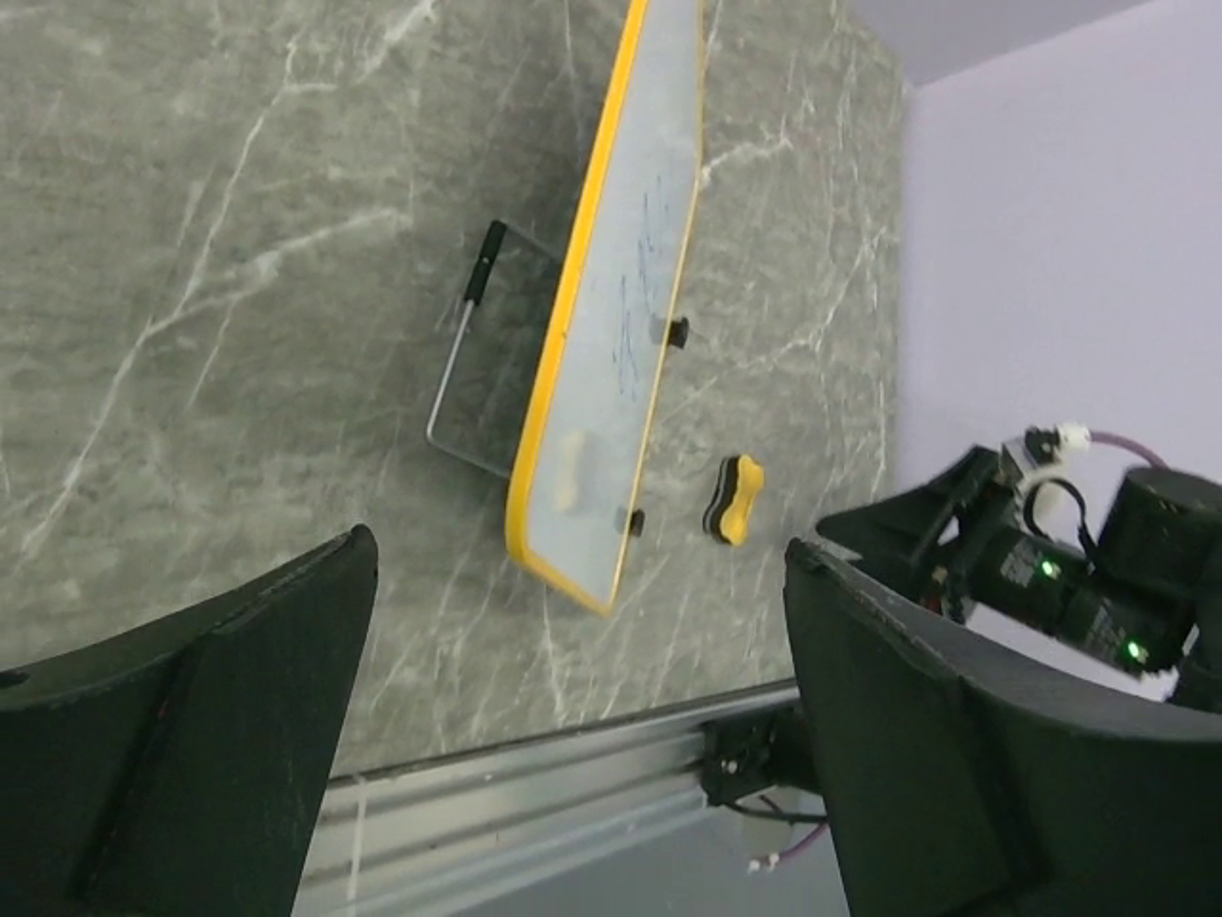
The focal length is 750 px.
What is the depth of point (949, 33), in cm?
83.6
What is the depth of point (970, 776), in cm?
7.1
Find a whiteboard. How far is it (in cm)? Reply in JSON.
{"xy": [579, 459], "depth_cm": 31.4}
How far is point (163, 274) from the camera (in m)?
0.340
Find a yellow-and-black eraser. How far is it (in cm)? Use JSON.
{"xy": [739, 478], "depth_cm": 62.0}
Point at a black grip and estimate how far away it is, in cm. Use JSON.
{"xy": [493, 237], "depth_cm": 46.5}
